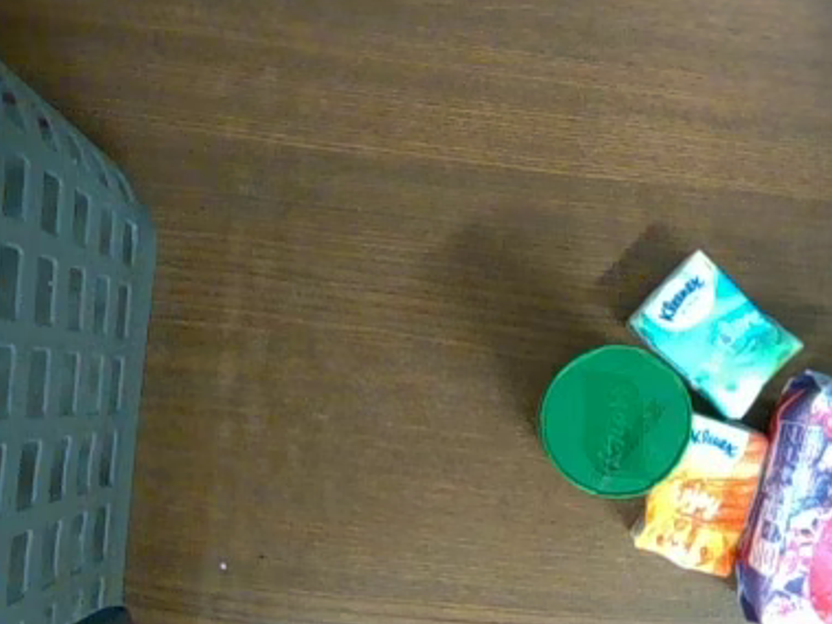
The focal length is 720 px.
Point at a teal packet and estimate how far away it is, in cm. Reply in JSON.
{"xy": [696, 321], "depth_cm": 36.0}
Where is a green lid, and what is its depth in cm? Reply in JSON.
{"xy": [617, 411], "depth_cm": 31.0}
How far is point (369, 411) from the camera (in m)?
0.40
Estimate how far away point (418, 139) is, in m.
0.40
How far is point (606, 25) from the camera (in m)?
0.40
